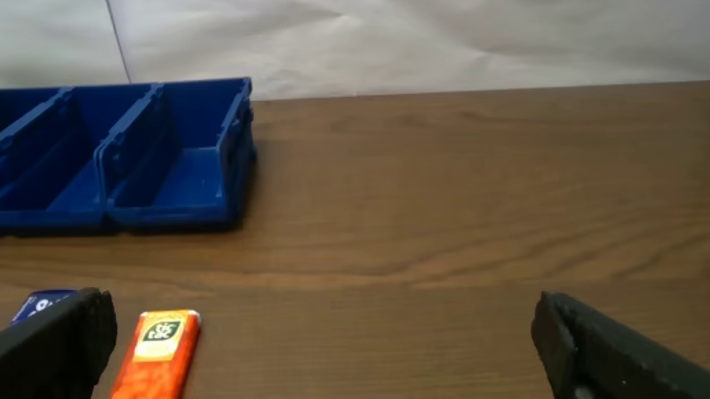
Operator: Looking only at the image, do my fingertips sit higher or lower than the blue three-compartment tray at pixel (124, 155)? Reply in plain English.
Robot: The fingertips are lower in the image.
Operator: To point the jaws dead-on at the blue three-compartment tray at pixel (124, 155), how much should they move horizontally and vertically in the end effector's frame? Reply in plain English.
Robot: You'd move 6.8in left and 4.0in down.
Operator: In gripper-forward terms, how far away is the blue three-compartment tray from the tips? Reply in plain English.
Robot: I'd say 9.9in.
